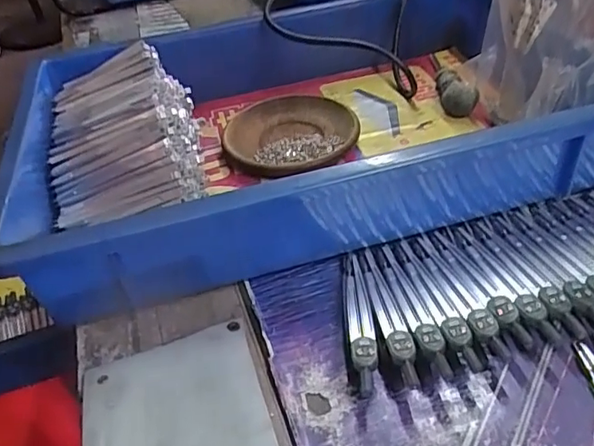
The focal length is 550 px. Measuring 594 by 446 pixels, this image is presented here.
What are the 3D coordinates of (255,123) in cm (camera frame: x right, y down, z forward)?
(-3.7, -9.1, 49.9)

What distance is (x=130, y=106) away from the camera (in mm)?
403

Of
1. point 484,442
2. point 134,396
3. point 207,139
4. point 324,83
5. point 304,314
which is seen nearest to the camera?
point 484,442

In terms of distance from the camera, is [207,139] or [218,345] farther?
[207,139]

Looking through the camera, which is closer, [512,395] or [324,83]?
[512,395]

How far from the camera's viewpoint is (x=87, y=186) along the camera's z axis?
388mm

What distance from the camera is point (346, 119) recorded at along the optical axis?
0.467 metres

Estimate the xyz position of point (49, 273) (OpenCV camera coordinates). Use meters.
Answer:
(-0.137, 0.028, 0.305)

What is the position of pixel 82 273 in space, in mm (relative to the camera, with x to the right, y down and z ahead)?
(-121, 29, 311)

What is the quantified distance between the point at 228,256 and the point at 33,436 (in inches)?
15.16

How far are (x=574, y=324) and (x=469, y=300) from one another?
5.5 centimetres

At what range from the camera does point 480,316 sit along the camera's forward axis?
0.974ft

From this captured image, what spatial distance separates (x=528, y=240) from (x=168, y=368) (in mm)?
237

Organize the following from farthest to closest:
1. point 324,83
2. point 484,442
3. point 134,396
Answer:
point 324,83 → point 134,396 → point 484,442

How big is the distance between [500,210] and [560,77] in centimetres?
9.8

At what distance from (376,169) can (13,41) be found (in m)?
2.068

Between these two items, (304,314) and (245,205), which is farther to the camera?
(304,314)

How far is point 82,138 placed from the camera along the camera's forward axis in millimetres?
407

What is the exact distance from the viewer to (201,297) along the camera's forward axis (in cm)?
35.8

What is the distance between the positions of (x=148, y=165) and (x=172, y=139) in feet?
0.089

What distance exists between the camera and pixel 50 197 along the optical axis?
15.44 inches

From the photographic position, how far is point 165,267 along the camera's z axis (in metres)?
0.330

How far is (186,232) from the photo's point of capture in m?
0.307
